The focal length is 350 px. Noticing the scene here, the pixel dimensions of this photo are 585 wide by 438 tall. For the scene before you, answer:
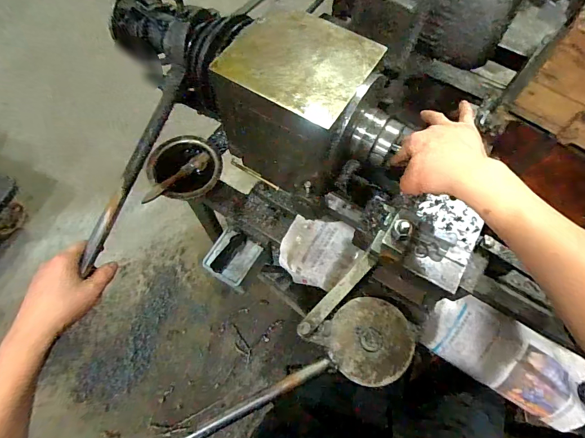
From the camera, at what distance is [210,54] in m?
0.528

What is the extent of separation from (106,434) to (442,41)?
145.1cm

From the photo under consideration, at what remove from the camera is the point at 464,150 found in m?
0.357

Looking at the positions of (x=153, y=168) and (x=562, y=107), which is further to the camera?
(x=153, y=168)

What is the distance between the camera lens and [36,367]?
351mm

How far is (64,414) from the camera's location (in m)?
1.165

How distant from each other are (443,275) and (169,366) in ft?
3.611

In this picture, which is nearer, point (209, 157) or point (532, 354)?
point (532, 354)

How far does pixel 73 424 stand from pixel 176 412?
35.3 cm

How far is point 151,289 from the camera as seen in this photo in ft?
4.459

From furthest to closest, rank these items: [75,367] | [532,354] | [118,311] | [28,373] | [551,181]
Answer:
[118,311] → [75,367] → [551,181] → [532,354] → [28,373]

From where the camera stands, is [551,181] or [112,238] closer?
[551,181]

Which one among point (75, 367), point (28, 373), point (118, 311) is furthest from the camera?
point (118, 311)

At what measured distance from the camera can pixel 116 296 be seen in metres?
1.333

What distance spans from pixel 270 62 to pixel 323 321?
0.331 m

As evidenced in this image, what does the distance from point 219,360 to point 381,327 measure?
0.939 meters

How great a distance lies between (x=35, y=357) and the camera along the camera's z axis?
0.349 metres

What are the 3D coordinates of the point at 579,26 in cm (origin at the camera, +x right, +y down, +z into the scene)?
(35.4, -23.8, 41.4)

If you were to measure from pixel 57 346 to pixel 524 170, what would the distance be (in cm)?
136.1

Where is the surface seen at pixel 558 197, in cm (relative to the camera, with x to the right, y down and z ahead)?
(47.3, -4.0, 60.7)

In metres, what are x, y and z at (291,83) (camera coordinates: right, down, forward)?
(0.000, -0.168, 0.425)

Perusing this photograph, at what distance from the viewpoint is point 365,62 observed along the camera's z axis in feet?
1.405

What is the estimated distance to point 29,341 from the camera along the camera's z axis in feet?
1.136
